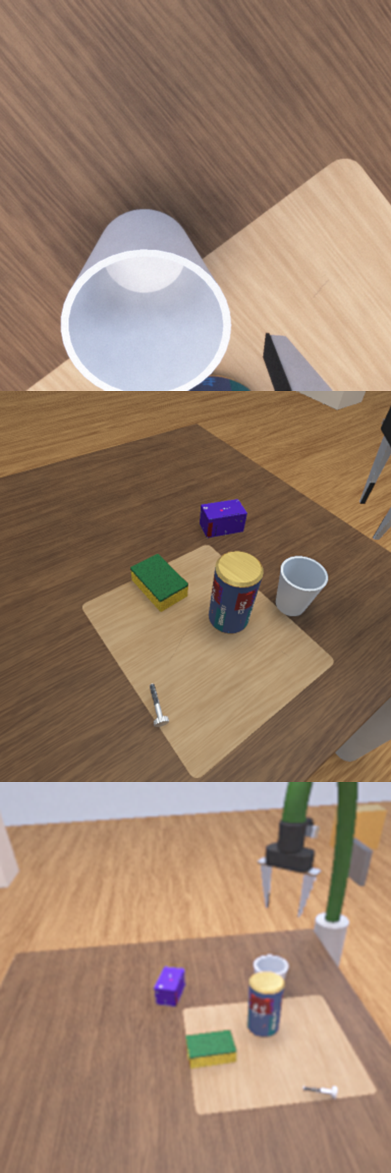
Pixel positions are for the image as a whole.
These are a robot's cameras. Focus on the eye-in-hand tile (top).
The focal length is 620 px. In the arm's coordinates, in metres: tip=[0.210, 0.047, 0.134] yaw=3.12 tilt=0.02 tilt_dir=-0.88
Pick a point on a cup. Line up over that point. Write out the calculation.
Cup: pixel (145, 309)
Where the gripper would land: (130, 153)
Gap right in the image ≈ 0.011 m
Gap up in the image ≈ -0.078 m
Image right, in the arm's axes = (cos(yaw), sin(yaw)) = (cos(3.12), sin(3.12)) = (-1.000, 0.022)
Image up, in the arm's axes = (-sin(yaw), cos(yaw)) = (-0.022, -1.000)
Move = gap right * image right + gap up * image up = 0.011 * (-1.000, 0.022) + (-0.078) * (-0.022, -1.000) = (-0.009, 0.078) m
New position = tip + move = (0.210, 0.047) + (-0.009, 0.078) = (0.201, 0.125) m
Length of the move = sqrt((-0.009)^2 + 0.078^2) = 0.079 m
Already lined up (within 0.02 m)? 0.079 >= 0.02, so no
